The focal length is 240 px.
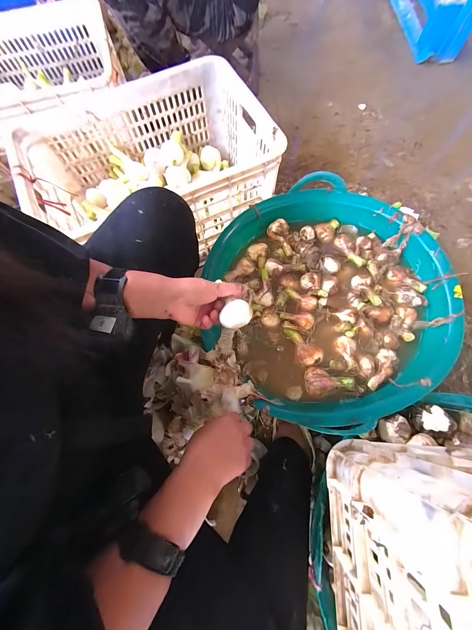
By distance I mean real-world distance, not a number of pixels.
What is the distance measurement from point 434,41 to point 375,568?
1.60 meters

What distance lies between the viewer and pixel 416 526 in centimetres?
19.9

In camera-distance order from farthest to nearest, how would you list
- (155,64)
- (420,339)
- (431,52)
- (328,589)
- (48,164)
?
(431,52), (155,64), (48,164), (420,339), (328,589)

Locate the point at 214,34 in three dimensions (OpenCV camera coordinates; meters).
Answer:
(-0.071, -0.928, 0.807)

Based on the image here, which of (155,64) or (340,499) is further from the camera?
(155,64)

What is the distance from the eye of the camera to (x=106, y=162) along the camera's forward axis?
27.34 inches

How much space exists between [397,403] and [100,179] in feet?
3.05

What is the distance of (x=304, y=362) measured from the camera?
0.54m

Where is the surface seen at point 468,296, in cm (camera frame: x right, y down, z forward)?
(65.6, -5.3, 68.6)

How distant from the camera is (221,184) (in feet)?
1.65

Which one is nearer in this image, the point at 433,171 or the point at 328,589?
the point at 328,589

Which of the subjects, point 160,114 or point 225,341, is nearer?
point 225,341

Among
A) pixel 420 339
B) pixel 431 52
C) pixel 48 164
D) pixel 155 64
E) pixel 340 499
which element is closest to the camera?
pixel 340 499

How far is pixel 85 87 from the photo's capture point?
604 mm

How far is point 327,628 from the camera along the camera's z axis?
1.199 ft

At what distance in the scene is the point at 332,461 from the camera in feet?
1.25

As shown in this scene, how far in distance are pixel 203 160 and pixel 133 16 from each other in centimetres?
33.8

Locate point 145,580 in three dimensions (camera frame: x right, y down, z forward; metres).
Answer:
(-0.088, 0.259, 0.237)

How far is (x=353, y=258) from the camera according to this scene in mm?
603

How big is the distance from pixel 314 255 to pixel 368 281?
0.14 meters

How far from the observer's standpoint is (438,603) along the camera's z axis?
172 millimetres

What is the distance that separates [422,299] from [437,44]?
1118 mm

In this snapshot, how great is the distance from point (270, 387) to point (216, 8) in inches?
43.45
